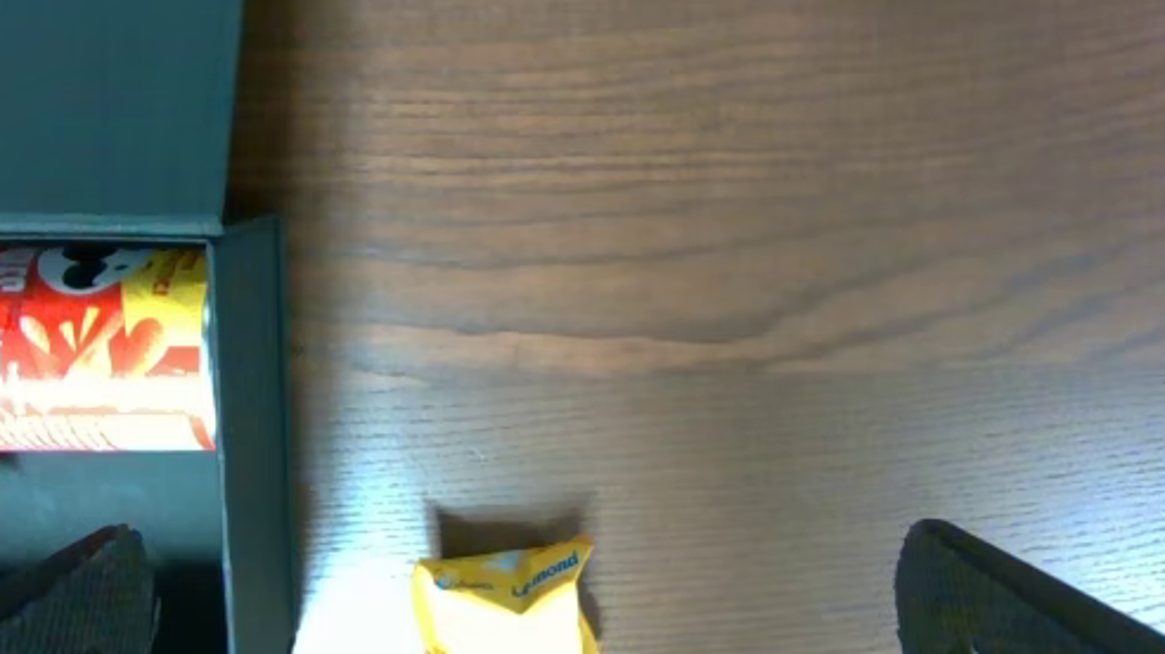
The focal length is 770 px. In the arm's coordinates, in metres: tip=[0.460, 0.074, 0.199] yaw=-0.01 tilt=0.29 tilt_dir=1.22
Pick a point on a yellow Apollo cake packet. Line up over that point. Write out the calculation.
Yellow Apollo cake packet: at (500, 614)
Going straight down, the gripper lands at: (462, 307)
Gap right in the picture ≈ 0.012 m
Gap up in the picture ≈ -0.114 m
Picture right, in the arm's axes = (cos(yaw), sin(yaw)) = (cos(-0.01), sin(-0.01)) = (1.000, -0.010)
Picture up, in the arm's axes = (-sin(yaw), cos(yaw)) = (0.010, 1.000)
Move = gap right * picture right + gap up * picture up = 0.012 * (1.000, -0.010) + (-0.114) * (0.010, 1.000) = (0.011, -0.114) m
New position = tip + move = (0.460, 0.074) + (0.011, -0.114) = (0.471, -0.040) m
Distance to move = sqrt(0.011^2 + (-0.114)^2) = 0.115 m
Lined up before moving (within 0.02 m)? 0.115 >= 0.02, so no
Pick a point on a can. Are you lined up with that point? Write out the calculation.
Can: at (31, 347)
Going straight down, the gripper lands at: (462, 307)
Gap right in the picture ≈ -0.127 m
Gap up in the picture ≈ 0.002 m
Picture right, in the arm's axes = (cos(yaw), sin(yaw)) = (cos(-0.01), sin(-0.01)) = (1.000, -0.010)
Picture up, in the arm's axes = (-sin(yaw), cos(yaw)) = (0.010, 1.000)
Move = gap right * picture right + gap up * picture up = -0.127 * (1.000, -0.010) + 0.002 * (0.010, 1.000) = (-0.127, 0.003) m
New position = tip + move = (0.460, 0.074) + (-0.127, 0.003) = (0.333, 0.077) m
Distance to move = sqrt((-0.127)^2 + 0.003^2) = 0.127 m
Lined up (within 0.02 m)? 0.127 >= 0.02, so no
